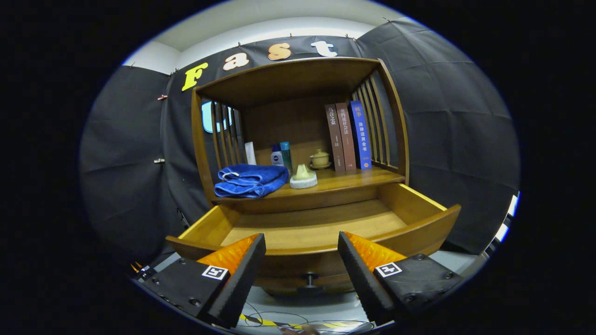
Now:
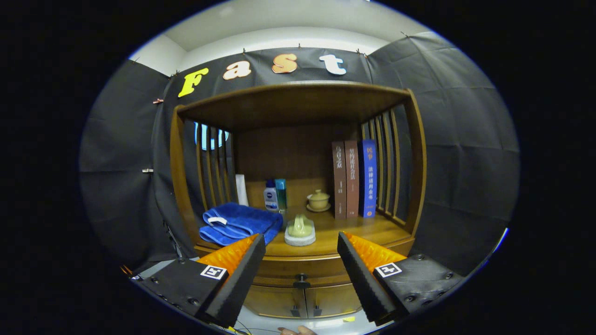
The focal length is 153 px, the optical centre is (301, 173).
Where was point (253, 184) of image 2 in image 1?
[261, 152]
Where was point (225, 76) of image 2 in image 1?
[225, 67]
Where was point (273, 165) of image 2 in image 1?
[277, 133]
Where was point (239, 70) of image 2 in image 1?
[237, 60]
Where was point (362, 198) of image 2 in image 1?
[357, 151]
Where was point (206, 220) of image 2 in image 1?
[221, 177]
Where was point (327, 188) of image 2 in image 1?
[327, 148]
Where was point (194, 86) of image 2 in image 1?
[197, 79]
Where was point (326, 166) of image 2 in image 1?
[324, 130]
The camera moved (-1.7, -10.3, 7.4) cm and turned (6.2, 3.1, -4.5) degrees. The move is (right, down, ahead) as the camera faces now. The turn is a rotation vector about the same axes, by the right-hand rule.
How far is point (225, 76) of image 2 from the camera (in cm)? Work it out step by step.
In image 1: (225, 67)
Lens distortion: too large to triangulate
Depth ≈ 82.5 cm
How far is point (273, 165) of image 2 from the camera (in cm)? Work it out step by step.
In image 1: (277, 133)
Lens distortion: too large to triangulate
Depth ≈ 59.5 cm
